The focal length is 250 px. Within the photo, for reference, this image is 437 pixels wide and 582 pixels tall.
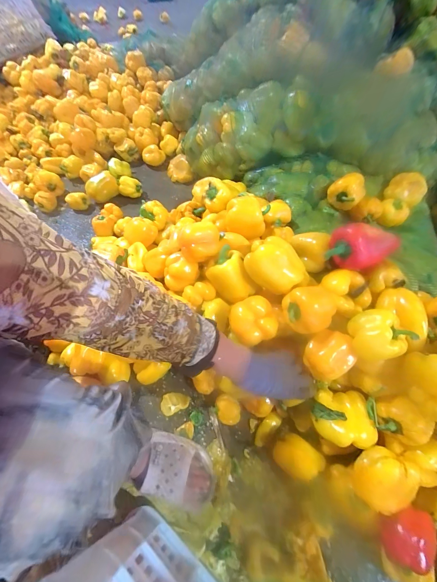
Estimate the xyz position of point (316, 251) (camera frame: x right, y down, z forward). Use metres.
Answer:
(0.184, -0.074, 0.466)

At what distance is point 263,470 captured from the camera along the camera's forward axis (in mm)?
480

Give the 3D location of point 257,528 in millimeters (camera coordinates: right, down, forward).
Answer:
(66, 399, 418)

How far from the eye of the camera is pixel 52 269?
18.6 centimetres

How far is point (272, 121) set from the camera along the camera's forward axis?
68.6 cm

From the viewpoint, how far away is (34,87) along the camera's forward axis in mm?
1167

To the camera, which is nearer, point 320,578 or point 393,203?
point 320,578

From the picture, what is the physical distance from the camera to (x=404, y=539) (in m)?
0.354

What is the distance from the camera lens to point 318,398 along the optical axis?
0.441 meters

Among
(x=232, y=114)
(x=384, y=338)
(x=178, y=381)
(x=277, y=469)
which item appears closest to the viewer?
(x=384, y=338)

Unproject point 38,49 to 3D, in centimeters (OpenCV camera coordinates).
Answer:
(-95.1, -127.7, 131.6)

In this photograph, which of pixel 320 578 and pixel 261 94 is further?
pixel 261 94

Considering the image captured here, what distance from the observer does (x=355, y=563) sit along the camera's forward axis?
40.6 centimetres

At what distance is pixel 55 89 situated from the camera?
1173 millimetres

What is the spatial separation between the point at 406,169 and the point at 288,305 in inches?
21.69

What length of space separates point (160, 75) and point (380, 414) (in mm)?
1893

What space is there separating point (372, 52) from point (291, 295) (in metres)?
0.826

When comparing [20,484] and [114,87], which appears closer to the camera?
[20,484]

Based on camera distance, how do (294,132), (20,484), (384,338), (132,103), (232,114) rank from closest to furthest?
(20,484)
(384,338)
(294,132)
(232,114)
(132,103)

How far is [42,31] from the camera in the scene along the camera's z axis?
4.243ft

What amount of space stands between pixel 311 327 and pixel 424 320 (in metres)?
0.179

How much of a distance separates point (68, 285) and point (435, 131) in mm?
873

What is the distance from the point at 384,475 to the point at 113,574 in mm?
362
